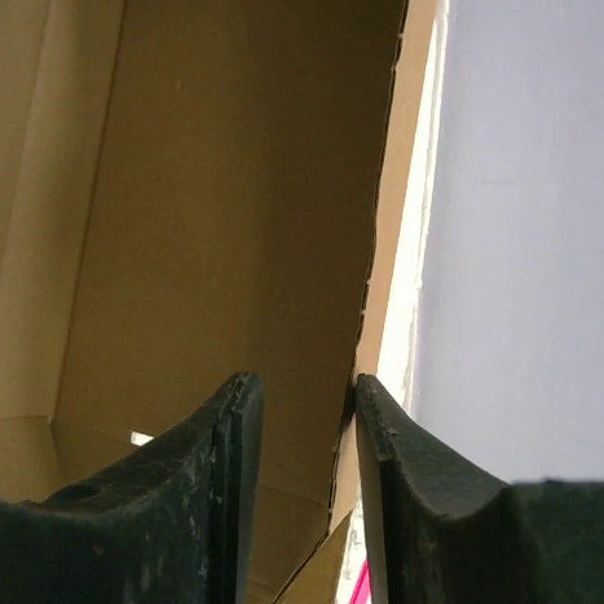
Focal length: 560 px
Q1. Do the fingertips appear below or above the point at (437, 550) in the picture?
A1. Above.

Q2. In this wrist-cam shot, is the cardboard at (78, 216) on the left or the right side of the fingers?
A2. Left!

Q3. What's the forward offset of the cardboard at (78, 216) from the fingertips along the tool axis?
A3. Roughly 3.6 in.

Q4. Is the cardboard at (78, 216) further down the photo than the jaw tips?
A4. No.

